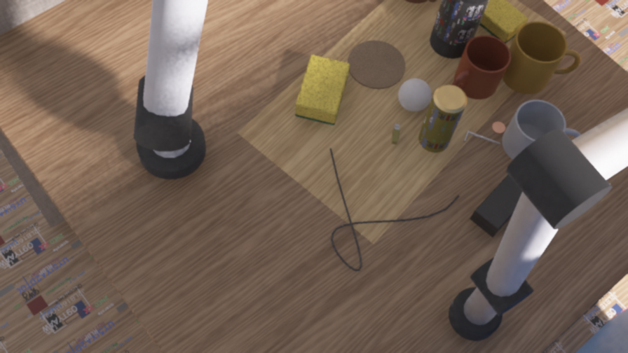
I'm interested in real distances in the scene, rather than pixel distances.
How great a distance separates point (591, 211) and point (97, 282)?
3.953 feet

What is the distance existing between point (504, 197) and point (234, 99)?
483mm

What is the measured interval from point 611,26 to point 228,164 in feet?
5.33

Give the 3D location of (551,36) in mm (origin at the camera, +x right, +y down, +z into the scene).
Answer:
(416, -246, 1283)

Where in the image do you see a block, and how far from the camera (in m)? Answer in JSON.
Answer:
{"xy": [497, 206], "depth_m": 1.167}

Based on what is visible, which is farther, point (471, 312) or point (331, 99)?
point (331, 99)

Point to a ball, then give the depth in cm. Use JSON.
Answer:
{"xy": [414, 94], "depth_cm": 123.6}

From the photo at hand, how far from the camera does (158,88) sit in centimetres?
100.5

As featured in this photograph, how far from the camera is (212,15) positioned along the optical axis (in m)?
1.35

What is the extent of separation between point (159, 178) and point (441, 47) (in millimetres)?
551

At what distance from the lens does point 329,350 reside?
1.08m

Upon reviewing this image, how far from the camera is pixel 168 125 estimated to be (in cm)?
106.0

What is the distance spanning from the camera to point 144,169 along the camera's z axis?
120.0 cm

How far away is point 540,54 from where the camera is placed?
133.4 cm

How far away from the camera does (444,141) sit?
1.21 meters

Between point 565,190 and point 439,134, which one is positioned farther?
point 439,134

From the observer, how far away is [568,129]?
3.953 ft

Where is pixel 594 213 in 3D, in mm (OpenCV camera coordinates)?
(464, 62, 1212)

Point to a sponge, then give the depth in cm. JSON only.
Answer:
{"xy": [502, 19], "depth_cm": 134.7}

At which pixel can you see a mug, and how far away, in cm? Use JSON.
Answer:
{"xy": [533, 125], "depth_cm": 127.9}

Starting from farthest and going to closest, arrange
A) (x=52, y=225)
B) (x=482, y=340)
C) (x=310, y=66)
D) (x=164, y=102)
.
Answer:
(x=52, y=225) > (x=310, y=66) > (x=482, y=340) > (x=164, y=102)
